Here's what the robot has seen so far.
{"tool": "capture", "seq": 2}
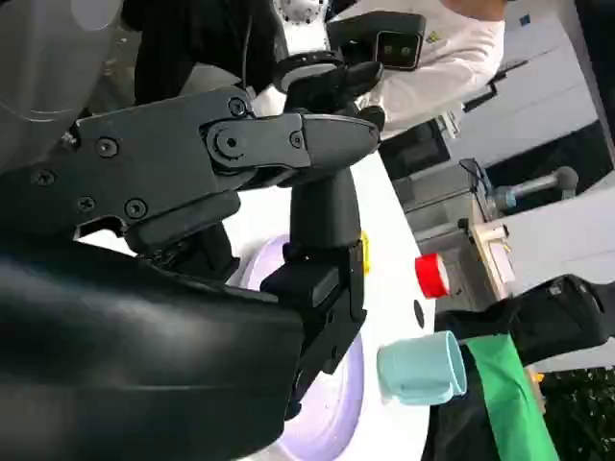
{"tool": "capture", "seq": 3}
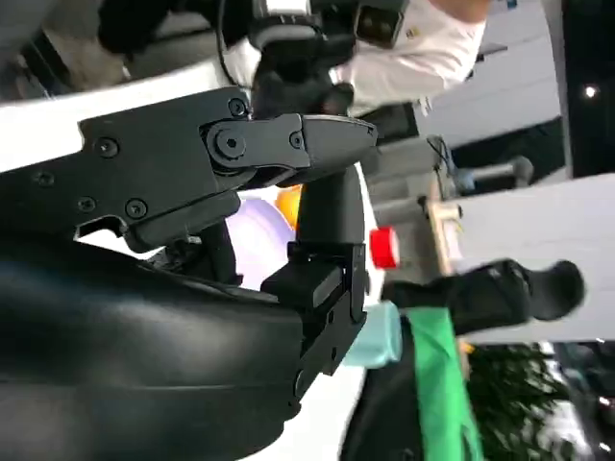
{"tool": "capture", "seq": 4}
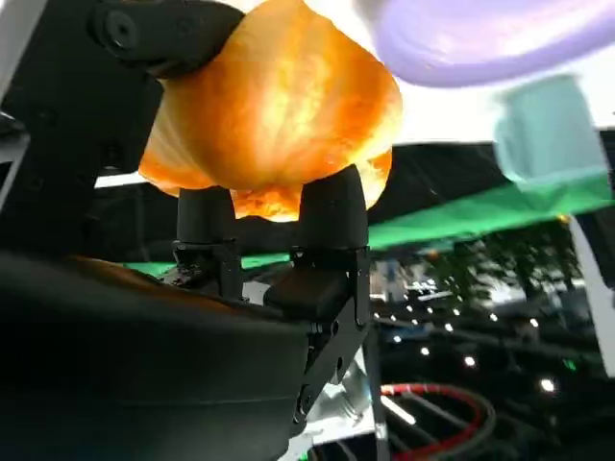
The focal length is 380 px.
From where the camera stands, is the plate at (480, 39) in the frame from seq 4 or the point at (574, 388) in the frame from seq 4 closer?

Depth-wise, of the plate at (480, 39) in the frame from seq 4 and the point at (574, 388) in the frame from seq 4, the nearer is the plate at (480, 39) in the frame from seq 4.

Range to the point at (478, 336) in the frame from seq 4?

The distance between the lens and the point at (478, 336) in the frame from seq 4 is 4.46 m.

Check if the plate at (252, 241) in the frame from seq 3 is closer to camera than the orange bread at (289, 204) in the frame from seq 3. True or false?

True

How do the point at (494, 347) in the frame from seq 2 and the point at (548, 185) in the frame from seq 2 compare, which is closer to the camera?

Of the point at (494, 347) in the frame from seq 2 and the point at (548, 185) in the frame from seq 2, the camera is closer to the point at (494, 347) in the frame from seq 2.

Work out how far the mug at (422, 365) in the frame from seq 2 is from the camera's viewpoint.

The distance between the lens and the mug at (422, 365) in the frame from seq 2 is 0.46 m.

